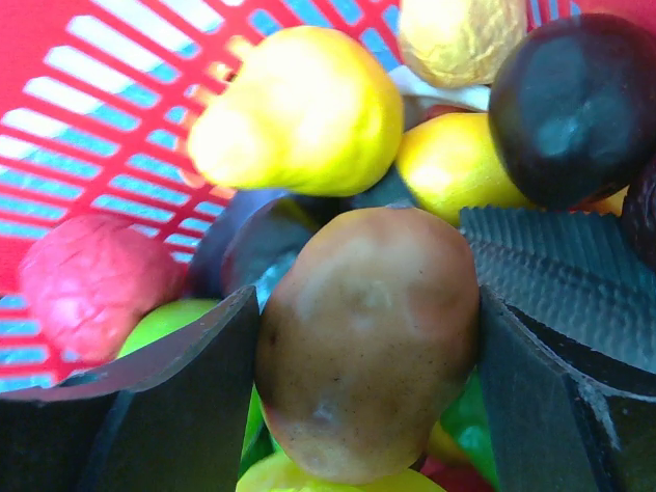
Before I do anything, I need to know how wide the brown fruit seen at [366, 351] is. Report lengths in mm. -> 60 mm.
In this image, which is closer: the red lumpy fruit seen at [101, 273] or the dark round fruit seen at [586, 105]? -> The dark round fruit.
